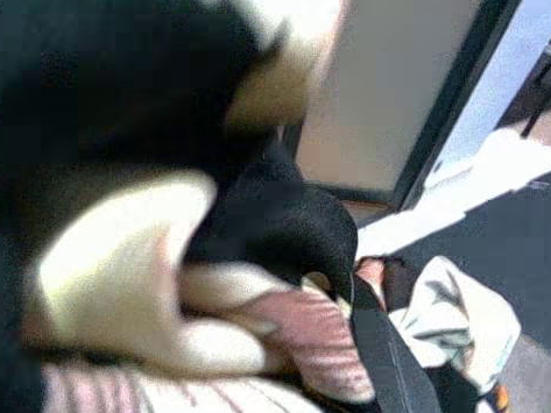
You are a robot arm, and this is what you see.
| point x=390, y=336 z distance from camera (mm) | 82 |
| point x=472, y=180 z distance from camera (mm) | 1122 |
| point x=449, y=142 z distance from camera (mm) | 978 |
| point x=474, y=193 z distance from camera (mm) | 1162 |
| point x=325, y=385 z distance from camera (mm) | 62 |
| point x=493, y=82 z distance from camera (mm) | 904 |
